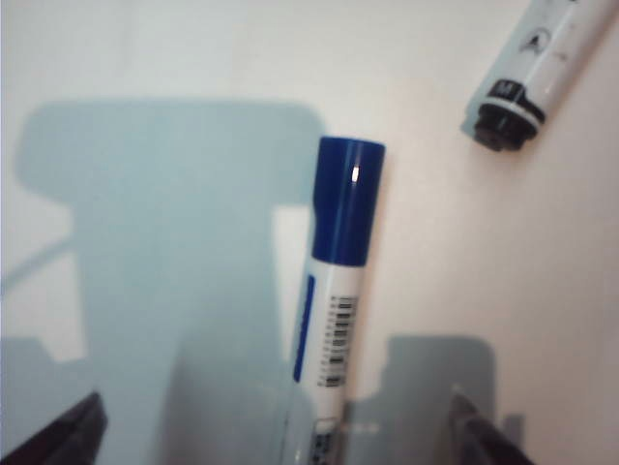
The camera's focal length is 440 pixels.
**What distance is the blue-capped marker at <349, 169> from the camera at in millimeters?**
106 mm

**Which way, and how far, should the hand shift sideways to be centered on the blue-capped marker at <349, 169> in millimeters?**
17 mm to the right

